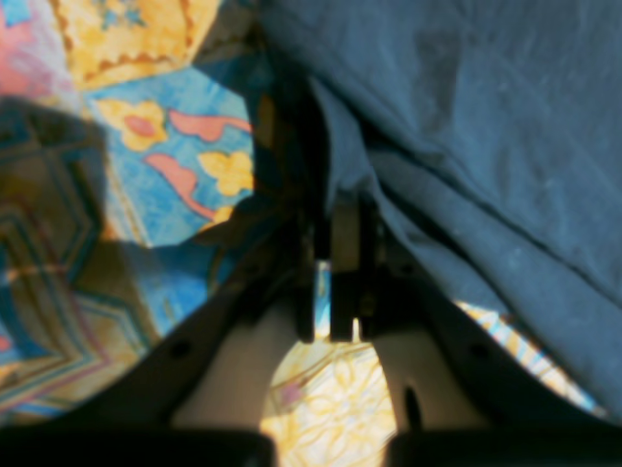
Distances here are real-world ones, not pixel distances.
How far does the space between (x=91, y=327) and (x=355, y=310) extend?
0.240 ft

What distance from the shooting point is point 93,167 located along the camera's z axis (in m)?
0.10

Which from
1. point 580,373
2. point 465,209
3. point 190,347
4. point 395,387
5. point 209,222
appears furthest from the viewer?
point 580,373

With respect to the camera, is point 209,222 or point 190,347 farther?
point 209,222

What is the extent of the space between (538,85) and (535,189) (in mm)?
41

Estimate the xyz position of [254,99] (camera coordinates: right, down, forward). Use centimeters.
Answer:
(-1.6, -3.9, 10.5)

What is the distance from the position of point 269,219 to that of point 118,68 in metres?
0.06

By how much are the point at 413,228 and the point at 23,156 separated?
0.12 metres

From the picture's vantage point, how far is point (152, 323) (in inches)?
4.20

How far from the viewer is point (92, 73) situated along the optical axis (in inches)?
3.58

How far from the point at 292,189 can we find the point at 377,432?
110mm

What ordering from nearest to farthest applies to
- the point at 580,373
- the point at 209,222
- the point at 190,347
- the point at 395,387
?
the point at 190,347, the point at 395,387, the point at 209,222, the point at 580,373

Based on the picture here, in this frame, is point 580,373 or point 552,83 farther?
point 580,373

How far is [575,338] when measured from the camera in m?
0.17

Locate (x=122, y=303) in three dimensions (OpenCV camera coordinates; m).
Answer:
(-0.053, 0.020, 0.103)

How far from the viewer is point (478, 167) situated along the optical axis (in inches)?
5.07

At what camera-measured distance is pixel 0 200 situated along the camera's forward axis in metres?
0.09

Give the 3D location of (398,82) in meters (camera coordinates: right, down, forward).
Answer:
(0.029, -0.049, 0.112)

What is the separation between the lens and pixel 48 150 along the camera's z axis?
9.1 cm

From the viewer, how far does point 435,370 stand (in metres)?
0.07

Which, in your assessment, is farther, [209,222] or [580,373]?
[580,373]

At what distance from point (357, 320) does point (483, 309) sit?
0.08m

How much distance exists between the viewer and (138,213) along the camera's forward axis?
3.95 inches
